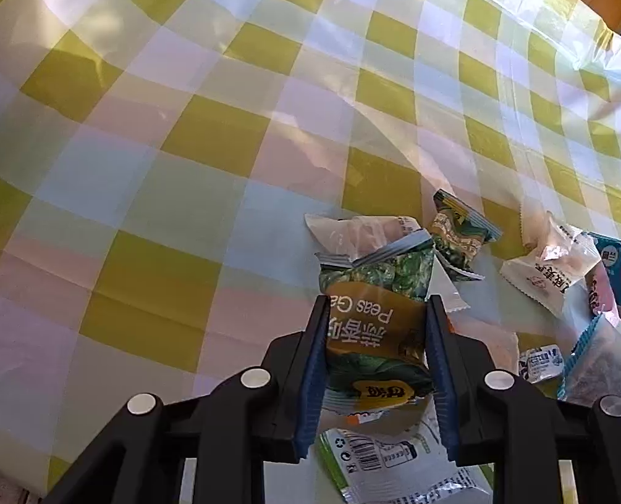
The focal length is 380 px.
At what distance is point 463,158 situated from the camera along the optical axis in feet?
0.956

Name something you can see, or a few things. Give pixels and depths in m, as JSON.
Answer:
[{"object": "white packet", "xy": [550, 264], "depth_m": 0.225}, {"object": "green pea snack packet", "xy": [374, 335], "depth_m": 0.102}, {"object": "small green packet", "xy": [460, 236], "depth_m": 0.216}]

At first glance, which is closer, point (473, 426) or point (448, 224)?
point (473, 426)

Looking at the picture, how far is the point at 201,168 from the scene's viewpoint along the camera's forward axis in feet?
0.673

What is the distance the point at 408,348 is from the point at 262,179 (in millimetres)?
142

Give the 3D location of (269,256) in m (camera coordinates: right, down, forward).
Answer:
(-0.021, 0.002, 0.194)

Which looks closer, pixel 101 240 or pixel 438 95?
pixel 101 240

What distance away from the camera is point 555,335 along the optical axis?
8.90 inches

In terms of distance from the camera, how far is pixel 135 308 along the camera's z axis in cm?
15.8

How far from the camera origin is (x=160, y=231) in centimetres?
18.0

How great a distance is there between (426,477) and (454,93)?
347mm

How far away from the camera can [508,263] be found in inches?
9.43

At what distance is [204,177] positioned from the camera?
0.203m

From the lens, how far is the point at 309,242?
0.672 feet

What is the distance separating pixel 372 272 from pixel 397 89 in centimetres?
26.2

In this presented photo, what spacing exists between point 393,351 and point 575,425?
0.174ft

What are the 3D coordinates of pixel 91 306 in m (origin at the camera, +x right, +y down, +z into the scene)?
(-0.100, 0.026, 0.151)

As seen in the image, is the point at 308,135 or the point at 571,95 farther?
the point at 571,95
